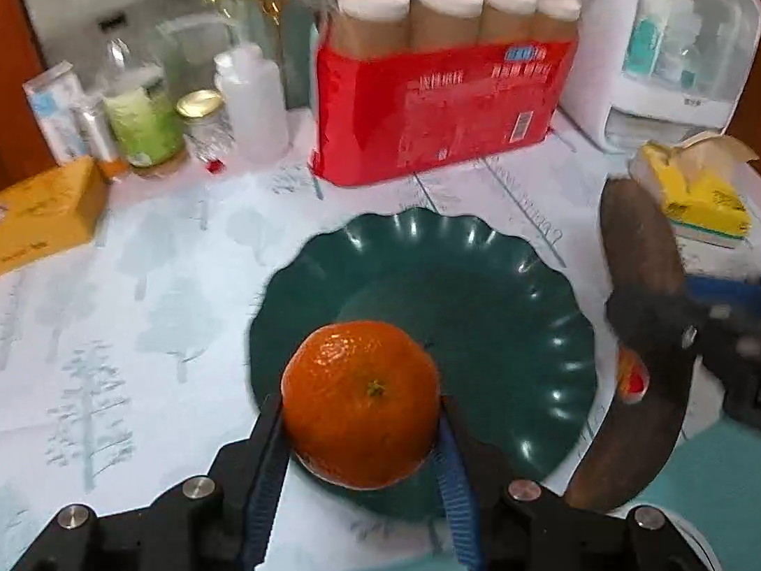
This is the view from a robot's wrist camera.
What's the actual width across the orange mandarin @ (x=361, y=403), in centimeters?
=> 4 centimeters
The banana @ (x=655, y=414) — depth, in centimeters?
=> 13 centimeters
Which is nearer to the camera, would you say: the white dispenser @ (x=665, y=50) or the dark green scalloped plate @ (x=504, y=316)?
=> The dark green scalloped plate
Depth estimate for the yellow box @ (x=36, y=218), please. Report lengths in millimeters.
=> 354 millimeters
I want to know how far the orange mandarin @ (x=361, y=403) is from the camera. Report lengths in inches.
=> 4 inches
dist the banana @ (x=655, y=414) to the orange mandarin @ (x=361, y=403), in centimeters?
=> 11 centimeters
